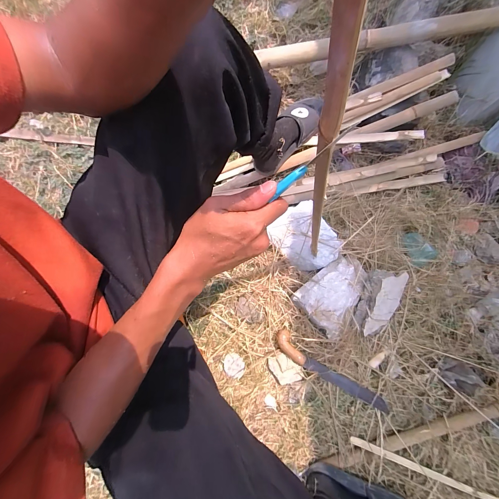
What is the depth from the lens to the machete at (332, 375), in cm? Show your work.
Opposite edges: (276, 335), (387, 413)
Real size across the view ≈ 34.5 cm
Size in the image = √((387 − 276)² + (413 − 335)²) = 136 px
Focal length ≈ 260 px
Depth = focal length × real size ÷ size in the image = 260 × 34.5 ÷ 136 = 66.0 cm
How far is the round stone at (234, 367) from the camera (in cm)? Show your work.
Opposite edges: (234, 353), (234, 379)
Real size across the view ≈ 6.9 cm
Size in the image = 379 − 353 = 26 px
Depth = focal length × real size ÷ size in the image = 260 × 6.9 ÷ 26 = 69.0 cm
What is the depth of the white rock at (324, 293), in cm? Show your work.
Opposite edges: (310, 319), (363, 270)
Real size across the view ≈ 18.2 cm
Size in the image = √((363 − 310)² + (319 − 270)²) = 72 px
Depth = focal length × real size ÷ size in the image = 260 × 18.2 ÷ 72 = 65.7 cm
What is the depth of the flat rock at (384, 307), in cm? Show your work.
Opposite edges: (388, 271), (365, 336)
Real size across the view ≈ 17.5 cm
Size in the image = √((388 − 365)² + (336 − 271)²) = 69 px
Depth = focal length × real size ÷ size in the image = 260 × 17.5 ÷ 69 = 65.9 cm
